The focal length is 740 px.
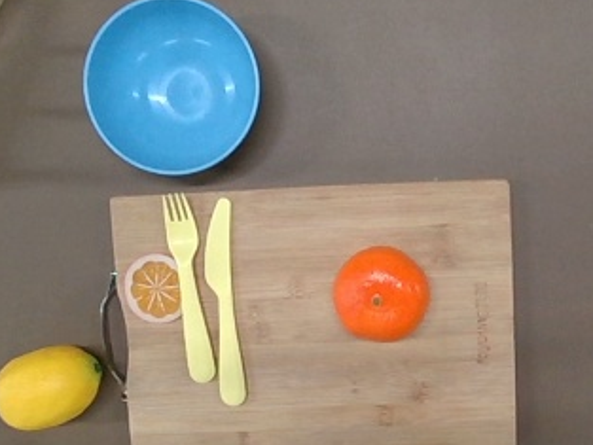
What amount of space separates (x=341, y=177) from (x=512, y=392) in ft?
0.751

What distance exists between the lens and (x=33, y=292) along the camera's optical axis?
660 mm

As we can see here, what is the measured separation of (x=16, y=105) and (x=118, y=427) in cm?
28.7

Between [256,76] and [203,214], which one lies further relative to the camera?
[203,214]

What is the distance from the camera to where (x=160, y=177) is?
637 millimetres

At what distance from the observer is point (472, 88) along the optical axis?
593 millimetres

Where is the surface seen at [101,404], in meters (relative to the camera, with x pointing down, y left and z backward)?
(0.159, 0.168, -0.657)

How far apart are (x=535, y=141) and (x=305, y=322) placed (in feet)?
0.791

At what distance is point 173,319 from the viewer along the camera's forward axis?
24.66 inches

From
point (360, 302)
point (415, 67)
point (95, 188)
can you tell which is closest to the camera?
point (360, 302)

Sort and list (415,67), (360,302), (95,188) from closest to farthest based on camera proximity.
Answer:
(360,302)
(415,67)
(95,188)

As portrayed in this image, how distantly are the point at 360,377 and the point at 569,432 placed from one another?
0.609 ft

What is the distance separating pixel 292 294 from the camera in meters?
0.609

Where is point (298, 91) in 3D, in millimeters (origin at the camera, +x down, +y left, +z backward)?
(-107, -3, -615)

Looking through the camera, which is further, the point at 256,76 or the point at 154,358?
the point at 154,358

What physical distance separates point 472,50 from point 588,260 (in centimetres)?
19.8

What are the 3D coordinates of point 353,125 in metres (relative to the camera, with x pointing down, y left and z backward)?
(-0.079, -0.048, -0.610)

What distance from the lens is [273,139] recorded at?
62.0cm

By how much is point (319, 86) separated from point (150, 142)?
0.468 feet

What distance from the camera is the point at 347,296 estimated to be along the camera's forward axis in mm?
554

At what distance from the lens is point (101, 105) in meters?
0.595

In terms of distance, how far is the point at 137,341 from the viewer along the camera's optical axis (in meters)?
0.635

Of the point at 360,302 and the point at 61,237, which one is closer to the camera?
the point at 360,302
